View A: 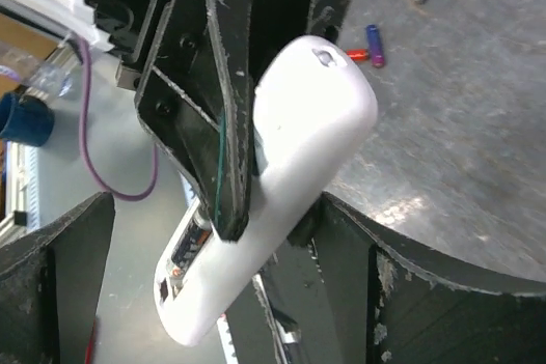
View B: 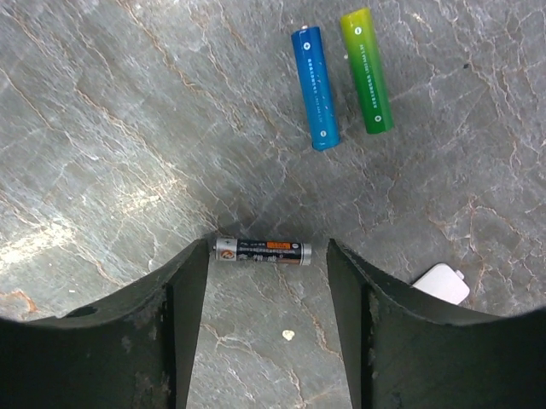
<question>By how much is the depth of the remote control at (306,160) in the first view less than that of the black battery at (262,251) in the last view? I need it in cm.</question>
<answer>3.0</answer>
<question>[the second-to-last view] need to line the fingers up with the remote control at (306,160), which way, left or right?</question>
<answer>right</answer>
